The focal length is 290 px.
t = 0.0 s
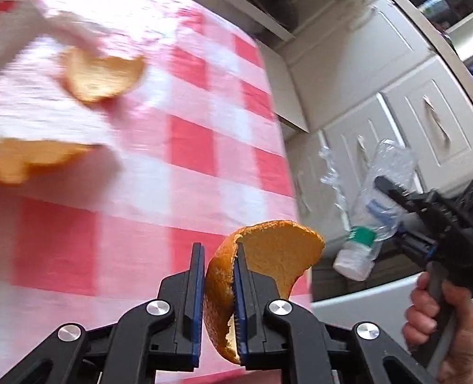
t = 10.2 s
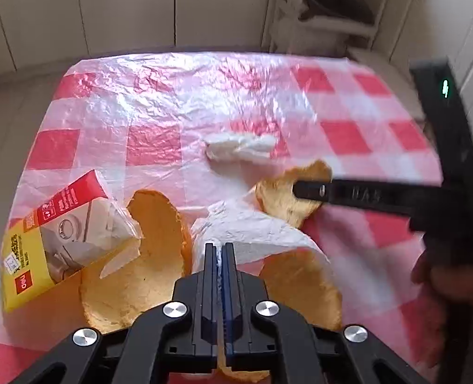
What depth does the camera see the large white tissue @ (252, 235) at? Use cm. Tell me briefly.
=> 16.9 cm or so.
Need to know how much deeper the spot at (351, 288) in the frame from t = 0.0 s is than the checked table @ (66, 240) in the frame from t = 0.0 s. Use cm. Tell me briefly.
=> The spot at (351, 288) in the frame from t = 0.0 s sits 108.9 cm further back.
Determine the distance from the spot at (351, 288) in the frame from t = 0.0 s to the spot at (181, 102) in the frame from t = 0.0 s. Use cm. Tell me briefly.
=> It's about 126.6 cm.
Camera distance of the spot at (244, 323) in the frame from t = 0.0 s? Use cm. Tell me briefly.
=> Approximately 7.8 cm.
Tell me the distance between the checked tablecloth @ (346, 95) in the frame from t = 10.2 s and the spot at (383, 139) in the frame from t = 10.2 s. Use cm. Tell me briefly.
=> About 8.8 cm.
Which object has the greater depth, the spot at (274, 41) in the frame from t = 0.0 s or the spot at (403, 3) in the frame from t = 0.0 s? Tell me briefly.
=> The spot at (274, 41) in the frame from t = 0.0 s is the farther one.
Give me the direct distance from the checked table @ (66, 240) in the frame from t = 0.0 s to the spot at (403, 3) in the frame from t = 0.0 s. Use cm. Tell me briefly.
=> About 103.2 cm, straight-line.
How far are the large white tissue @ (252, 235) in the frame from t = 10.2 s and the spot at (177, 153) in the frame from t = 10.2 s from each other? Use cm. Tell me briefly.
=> About 13.6 cm apart.
